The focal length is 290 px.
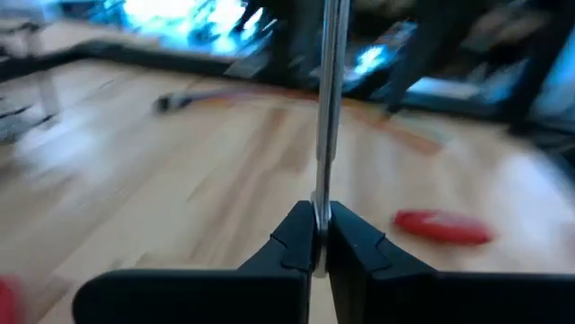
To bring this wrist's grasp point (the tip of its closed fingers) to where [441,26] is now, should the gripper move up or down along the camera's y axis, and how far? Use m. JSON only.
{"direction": "up", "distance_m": 0.094}

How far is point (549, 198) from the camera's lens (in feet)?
0.957

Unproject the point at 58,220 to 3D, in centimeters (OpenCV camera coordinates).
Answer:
(-17.2, 4.2, 21.3)

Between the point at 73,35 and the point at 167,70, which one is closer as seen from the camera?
the point at 167,70

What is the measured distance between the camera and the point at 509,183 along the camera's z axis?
31.1cm

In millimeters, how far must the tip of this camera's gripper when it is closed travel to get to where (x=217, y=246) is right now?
123

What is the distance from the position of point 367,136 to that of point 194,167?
0.216m

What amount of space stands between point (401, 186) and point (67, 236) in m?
0.283

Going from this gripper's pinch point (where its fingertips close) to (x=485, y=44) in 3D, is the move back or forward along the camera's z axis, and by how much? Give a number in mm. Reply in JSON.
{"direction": "forward", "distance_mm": 62}

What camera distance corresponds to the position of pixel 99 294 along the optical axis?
3.5 centimetres

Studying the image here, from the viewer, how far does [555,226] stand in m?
0.257

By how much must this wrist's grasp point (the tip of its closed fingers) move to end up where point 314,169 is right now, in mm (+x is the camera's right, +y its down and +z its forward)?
(15, -14, 192)

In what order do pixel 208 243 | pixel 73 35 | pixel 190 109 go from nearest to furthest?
pixel 208 243 → pixel 190 109 → pixel 73 35

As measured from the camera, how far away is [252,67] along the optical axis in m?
0.494

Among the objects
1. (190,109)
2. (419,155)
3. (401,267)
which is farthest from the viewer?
(190,109)

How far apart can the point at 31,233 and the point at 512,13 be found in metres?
0.333

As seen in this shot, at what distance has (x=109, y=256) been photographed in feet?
0.633

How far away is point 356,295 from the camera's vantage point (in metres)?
0.065

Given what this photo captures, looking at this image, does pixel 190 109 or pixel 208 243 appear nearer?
pixel 208 243

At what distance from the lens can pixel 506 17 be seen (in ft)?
0.519

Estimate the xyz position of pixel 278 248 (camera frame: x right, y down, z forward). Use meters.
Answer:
(-0.003, 0.020, 0.068)

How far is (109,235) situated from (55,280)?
0.131 feet

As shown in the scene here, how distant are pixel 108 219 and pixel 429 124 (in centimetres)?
41.0

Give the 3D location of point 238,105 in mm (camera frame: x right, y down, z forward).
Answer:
(-75, -85, 420)

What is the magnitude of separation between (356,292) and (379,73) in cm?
43.7

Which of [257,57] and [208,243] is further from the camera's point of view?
[257,57]

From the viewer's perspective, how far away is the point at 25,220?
21.1 centimetres
